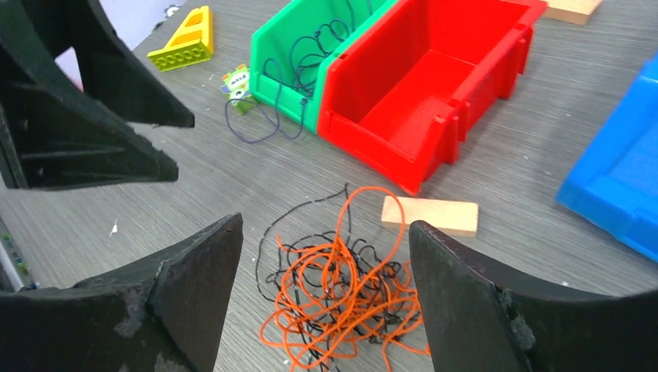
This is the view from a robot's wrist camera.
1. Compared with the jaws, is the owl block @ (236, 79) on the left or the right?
left
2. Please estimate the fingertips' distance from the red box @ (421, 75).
~27.4 cm
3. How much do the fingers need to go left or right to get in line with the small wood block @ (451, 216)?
9.8 cm to the right
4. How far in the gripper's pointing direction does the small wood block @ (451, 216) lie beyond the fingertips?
~6.8 cm
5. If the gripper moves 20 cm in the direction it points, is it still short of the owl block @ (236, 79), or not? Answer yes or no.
yes
